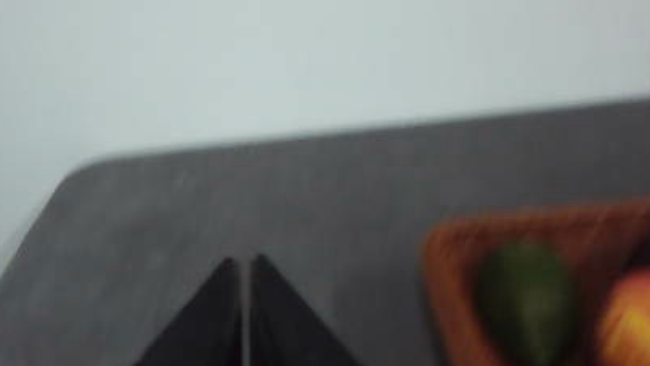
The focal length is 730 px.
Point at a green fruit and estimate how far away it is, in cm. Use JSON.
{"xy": [525, 283], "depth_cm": 40.6}
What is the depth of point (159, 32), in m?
0.73
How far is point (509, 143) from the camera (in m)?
0.69
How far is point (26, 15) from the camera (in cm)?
72.5
